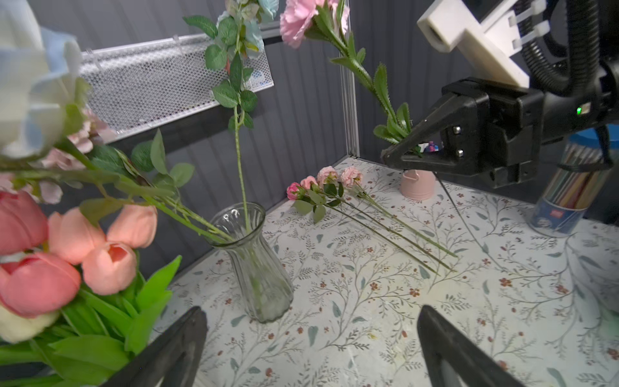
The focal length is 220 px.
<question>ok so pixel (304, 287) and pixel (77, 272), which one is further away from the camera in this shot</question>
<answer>pixel (304, 287)</answer>
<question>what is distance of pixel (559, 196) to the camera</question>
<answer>about 0.413 metres</answer>
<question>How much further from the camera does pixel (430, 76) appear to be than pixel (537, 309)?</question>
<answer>about 0.258 metres</answer>
